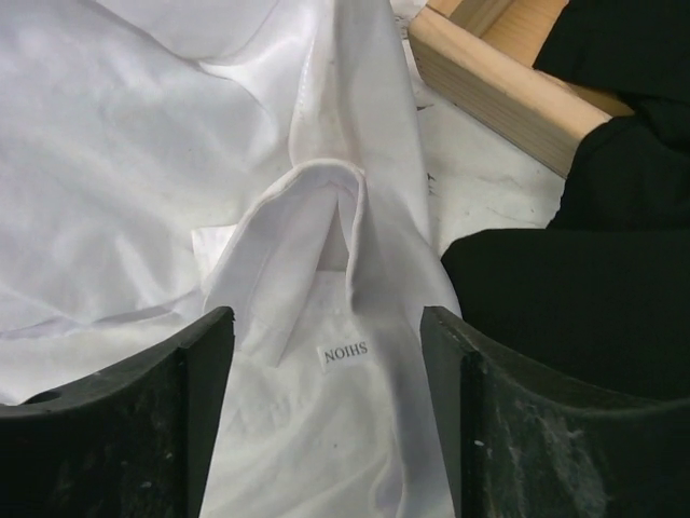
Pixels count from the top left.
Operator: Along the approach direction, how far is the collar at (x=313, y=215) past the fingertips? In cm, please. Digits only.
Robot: 7.3
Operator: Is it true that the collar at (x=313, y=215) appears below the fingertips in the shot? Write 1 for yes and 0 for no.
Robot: 0
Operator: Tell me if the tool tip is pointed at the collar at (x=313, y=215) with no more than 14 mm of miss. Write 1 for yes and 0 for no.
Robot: 0
